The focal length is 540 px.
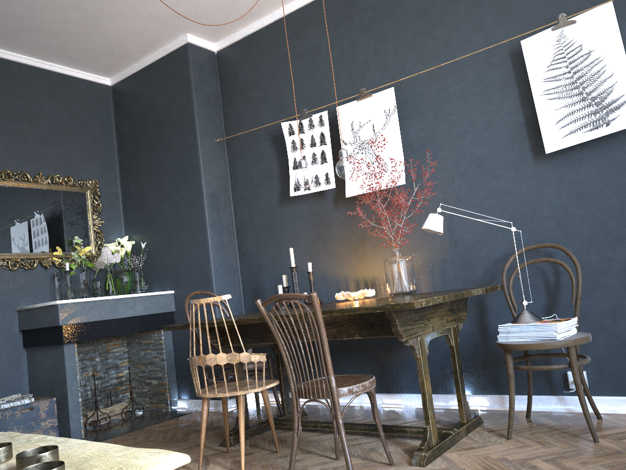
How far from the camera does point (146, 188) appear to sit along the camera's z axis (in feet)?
15.6

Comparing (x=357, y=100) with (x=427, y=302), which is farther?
(x=357, y=100)

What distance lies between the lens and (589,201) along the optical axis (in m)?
2.91

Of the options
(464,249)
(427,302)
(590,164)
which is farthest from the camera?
(464,249)

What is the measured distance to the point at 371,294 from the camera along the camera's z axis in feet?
11.2

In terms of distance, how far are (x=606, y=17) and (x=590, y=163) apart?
74 cm

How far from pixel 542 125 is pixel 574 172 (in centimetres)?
31

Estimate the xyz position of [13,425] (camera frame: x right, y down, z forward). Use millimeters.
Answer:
(-1883, 1142, 3405)

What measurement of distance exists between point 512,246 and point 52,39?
3.71m

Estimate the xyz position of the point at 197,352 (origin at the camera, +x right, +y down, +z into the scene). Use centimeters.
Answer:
(-93, 87, 435)

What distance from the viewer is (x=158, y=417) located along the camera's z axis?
13.7 feet

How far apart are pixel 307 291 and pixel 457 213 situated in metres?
1.29

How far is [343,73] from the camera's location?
12.7ft

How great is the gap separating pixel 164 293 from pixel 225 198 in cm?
92

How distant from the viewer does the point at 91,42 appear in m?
4.33

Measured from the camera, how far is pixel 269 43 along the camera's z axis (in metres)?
4.28

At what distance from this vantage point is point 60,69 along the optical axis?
466 centimetres

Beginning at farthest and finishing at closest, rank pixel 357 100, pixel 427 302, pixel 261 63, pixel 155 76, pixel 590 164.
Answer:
pixel 155 76
pixel 261 63
pixel 357 100
pixel 590 164
pixel 427 302

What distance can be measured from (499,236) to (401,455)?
4.60ft

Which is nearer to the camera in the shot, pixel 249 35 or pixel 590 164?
pixel 590 164

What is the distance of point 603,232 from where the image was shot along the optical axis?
2.87 meters

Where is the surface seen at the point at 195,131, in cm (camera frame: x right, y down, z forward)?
(-95, -90, 436)

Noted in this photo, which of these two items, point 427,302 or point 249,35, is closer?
point 427,302
